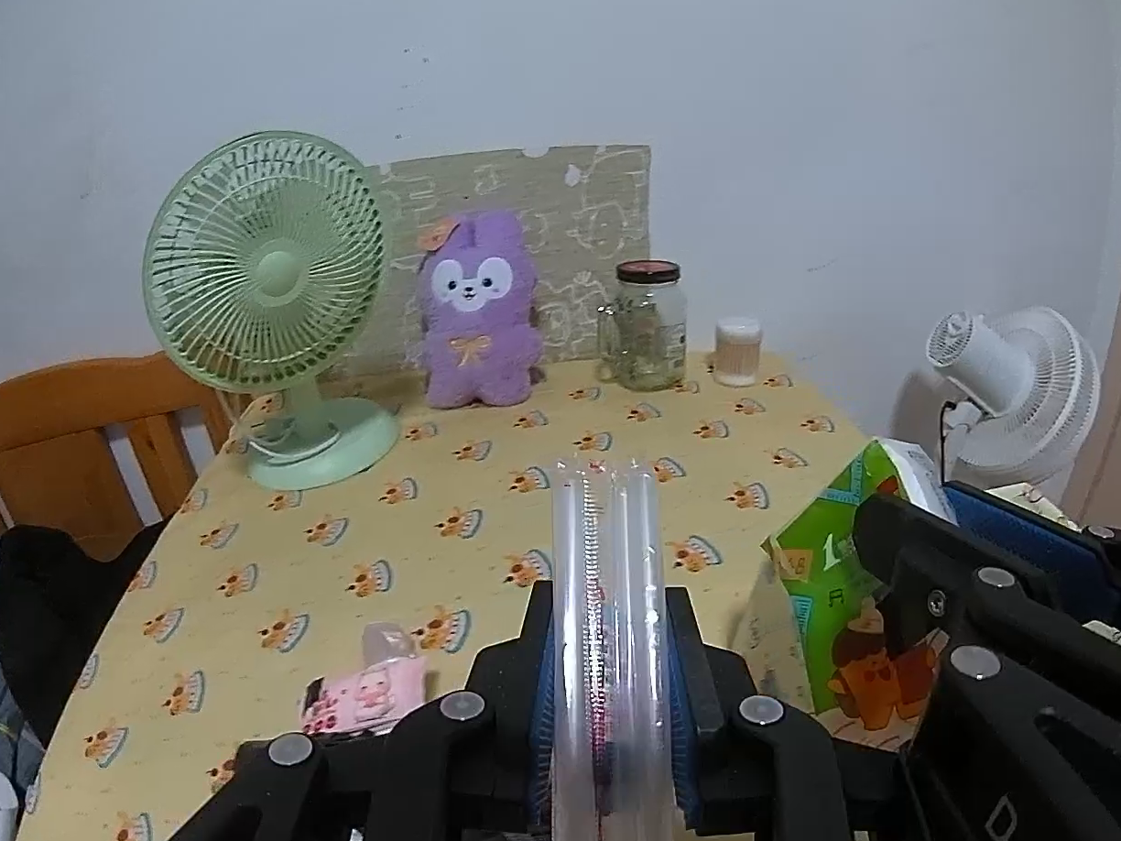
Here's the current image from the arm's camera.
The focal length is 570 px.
If the purple plush toy slid steadily leftward across the picture while the green desk fan stayed put, would their side-to-side gap shrink at first?
Options: no | yes
yes
Compared with panning left, does panning the camera right carry less or more chance of the green desk fan blocking the middle of the view?
Options: more | less
less
